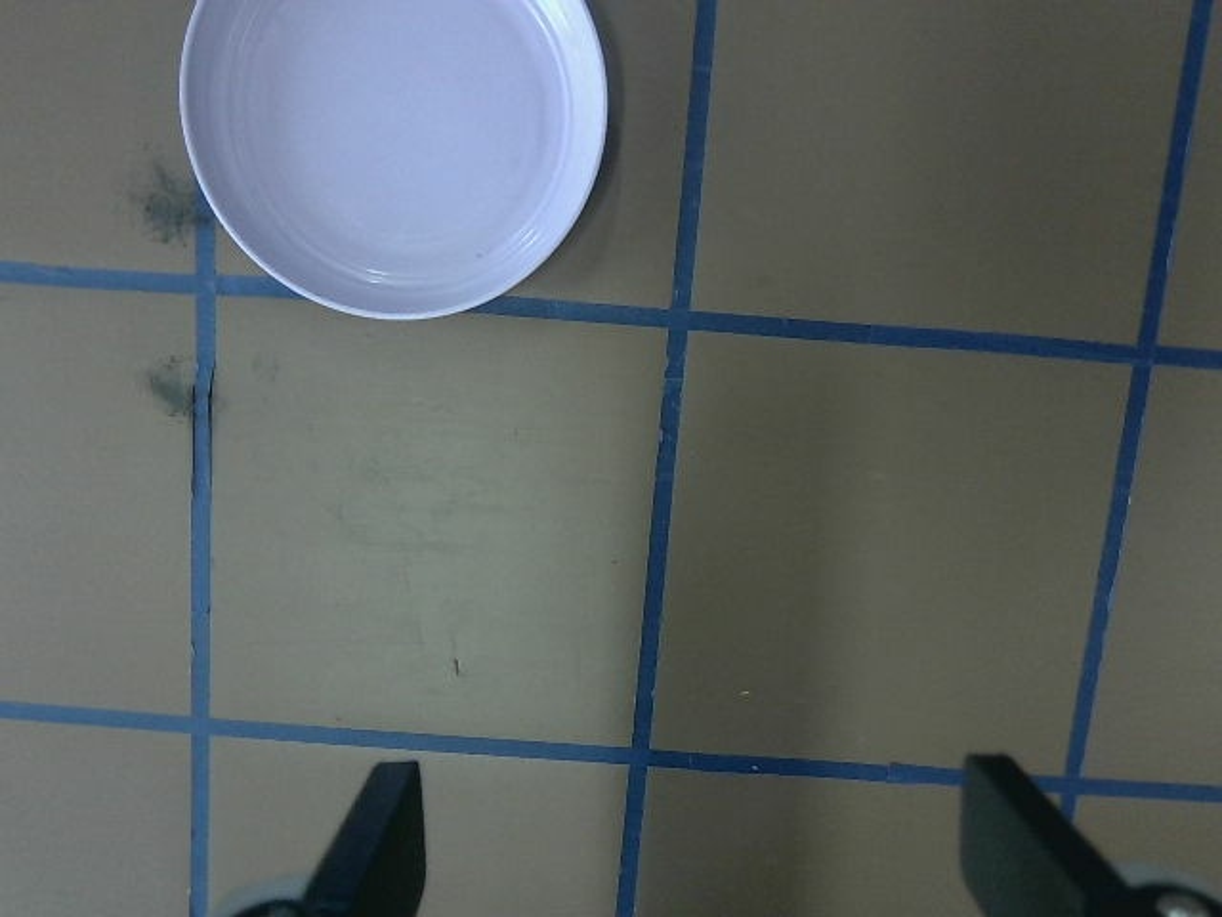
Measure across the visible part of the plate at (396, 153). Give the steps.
Actual size ≈ 19.1 cm
Edges: (191, 159), (600, 159)
Size in pixels = 600 - 191 = 409 px
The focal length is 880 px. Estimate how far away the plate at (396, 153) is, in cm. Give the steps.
Distance from the camera = focal length · actual size / size in pixels = 880 · 19.1 / 409 = 41.1 cm
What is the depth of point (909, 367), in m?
0.453
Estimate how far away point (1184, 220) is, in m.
0.442
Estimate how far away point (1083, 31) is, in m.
0.429
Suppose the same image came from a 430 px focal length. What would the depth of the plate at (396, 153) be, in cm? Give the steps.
Distance from the camera = focal length · actual size / size in pixels = 430 · 19.1 / 409 = 20.1 cm
